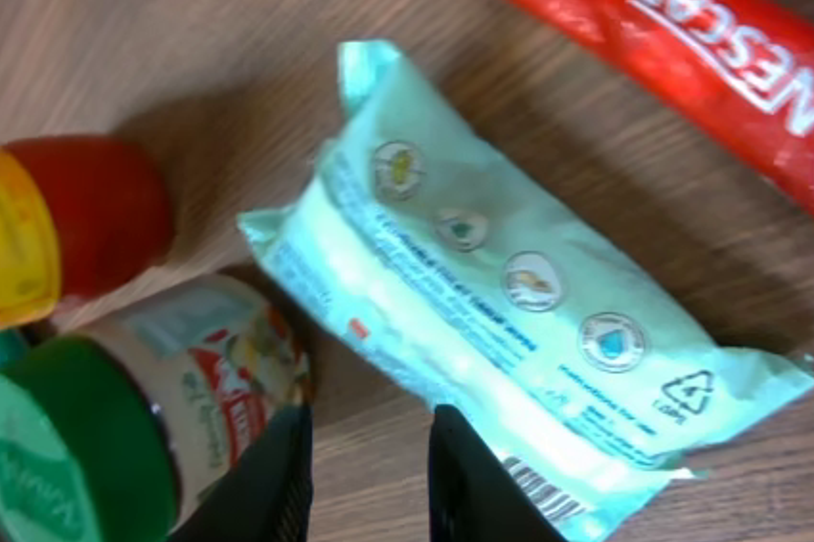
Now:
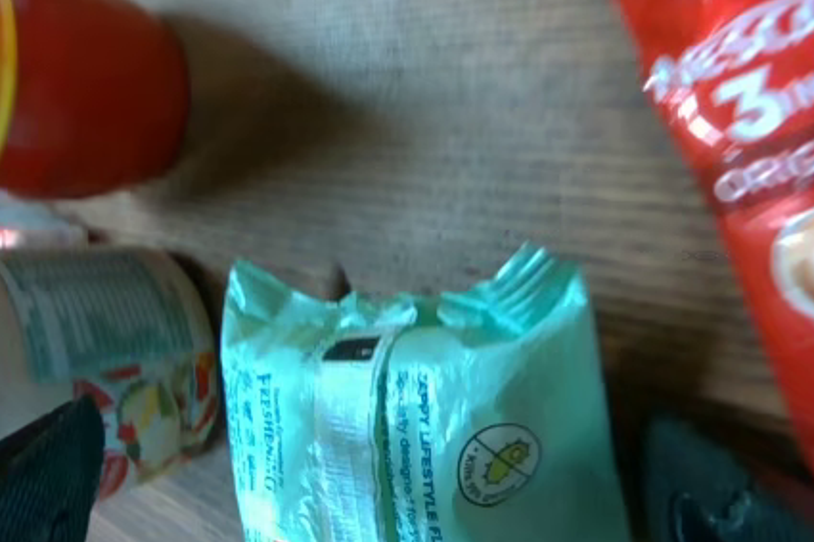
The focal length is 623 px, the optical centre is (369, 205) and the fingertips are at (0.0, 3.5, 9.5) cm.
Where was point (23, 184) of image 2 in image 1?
[86, 280]
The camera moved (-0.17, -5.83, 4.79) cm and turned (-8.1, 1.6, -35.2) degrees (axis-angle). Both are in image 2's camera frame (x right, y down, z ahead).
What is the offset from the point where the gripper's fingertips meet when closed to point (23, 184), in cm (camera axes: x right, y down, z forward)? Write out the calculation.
Same point in image 1: (86, 280)
Lens distortion: small
Without the rotation = (86, 280) rotated by (8.1, -1.6, 35.2) degrees = (97, 11)
Parallax in y = 11 − 184 = -173 px
Pixels from centre = 11 − 205 = -194 px
Depth = (focal length × move down − pixels from centre × move ahead) ÷ parallax = (623 × (-5.83) − (-194) × 4.79) ÷ (-173) = (-3632.09 − (-929.26)) ÷ (-173) = -2702.83 ÷ (-173) = 15.6 cm
Right of the camera = (x − centre x) × depth ÷ focal length = (23 − 369) × 15.6 ÷ 623 = -8.7 cm
Down from the camera = (y − centre y) × depth ÷ focal length = (184 − 205) × 15.6 ÷ 623 = -0.5 cm
Offset = (right, down, depth) − fingertips = (-8.7, -0.5, 15.6) − (0.0, 3.5, 9.5) = (-8.7, -4.0, 6.1) cm
Between the fingers? no
